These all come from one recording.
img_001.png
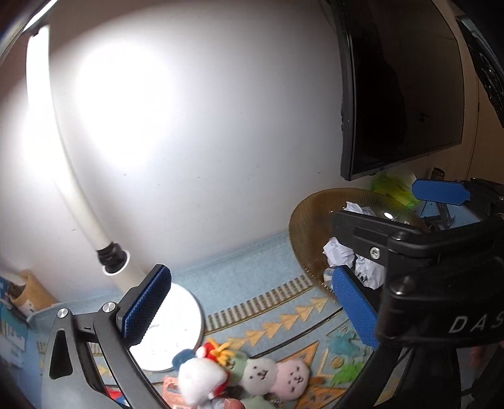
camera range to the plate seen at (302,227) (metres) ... 0.303
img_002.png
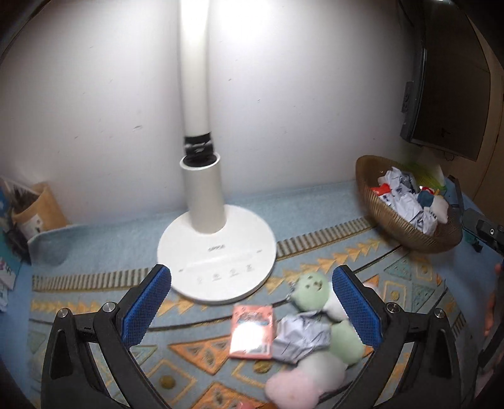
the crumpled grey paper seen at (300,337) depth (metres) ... 0.140
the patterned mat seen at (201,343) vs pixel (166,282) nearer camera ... pixel (166,282)
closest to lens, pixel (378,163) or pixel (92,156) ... pixel (92,156)
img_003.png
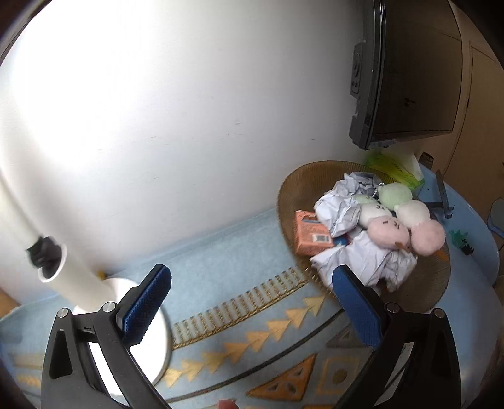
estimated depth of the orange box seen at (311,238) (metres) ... 0.210
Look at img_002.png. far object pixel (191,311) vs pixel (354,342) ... pixel (191,311)
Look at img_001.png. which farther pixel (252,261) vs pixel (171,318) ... pixel (252,261)
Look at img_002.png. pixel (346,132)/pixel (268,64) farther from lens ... pixel (346,132)
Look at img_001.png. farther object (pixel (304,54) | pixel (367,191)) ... pixel (367,191)
